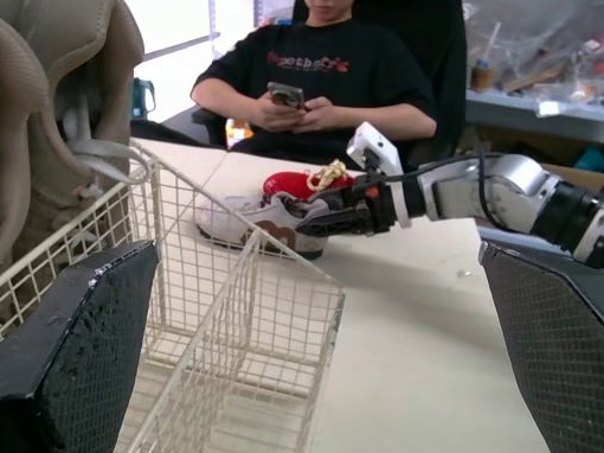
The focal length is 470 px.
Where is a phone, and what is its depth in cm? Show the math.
Location: (284, 95)
Edge pixels: (269, 92), (303, 99)
Apparent size = sqrt((303 - 269)^2 + (99 - 92)^2) = 35 px
True size: about 7.5 cm
Depth = focal length * true size / apparent size = 470 * 7.5 / 35 = 100.7 cm
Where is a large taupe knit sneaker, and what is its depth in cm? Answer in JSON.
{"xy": [77, 24], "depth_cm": 21.0}
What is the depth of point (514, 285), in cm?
8.8
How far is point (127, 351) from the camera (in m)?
0.081
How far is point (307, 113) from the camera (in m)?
1.080
